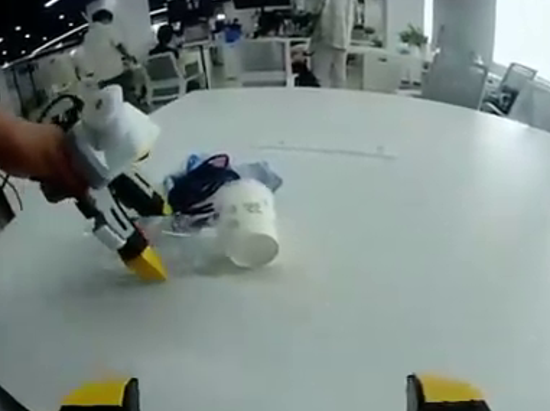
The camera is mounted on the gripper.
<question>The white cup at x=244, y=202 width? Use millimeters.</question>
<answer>61 mm</answer>
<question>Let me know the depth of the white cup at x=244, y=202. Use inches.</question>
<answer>12.8 in</answer>
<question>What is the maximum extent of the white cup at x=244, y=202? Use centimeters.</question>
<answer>10.2 cm</answer>
